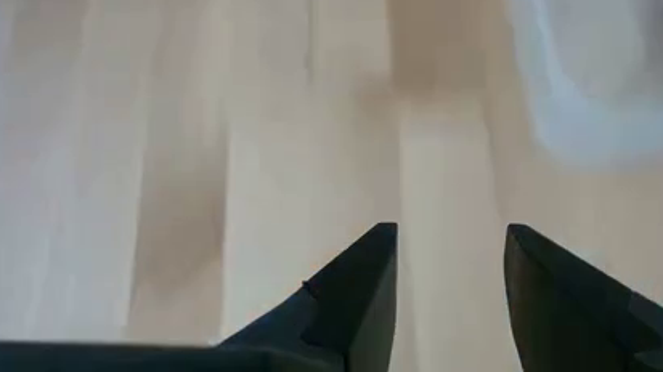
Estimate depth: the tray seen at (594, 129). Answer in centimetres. 25.4 centimetres
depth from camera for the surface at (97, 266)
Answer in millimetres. 291 millimetres
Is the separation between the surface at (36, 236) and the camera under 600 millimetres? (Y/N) Y
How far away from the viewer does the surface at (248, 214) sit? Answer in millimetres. 282 millimetres
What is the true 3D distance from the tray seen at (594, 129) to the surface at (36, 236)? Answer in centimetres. 30.4 centimetres
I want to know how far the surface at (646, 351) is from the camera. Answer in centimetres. 5.4 centimetres
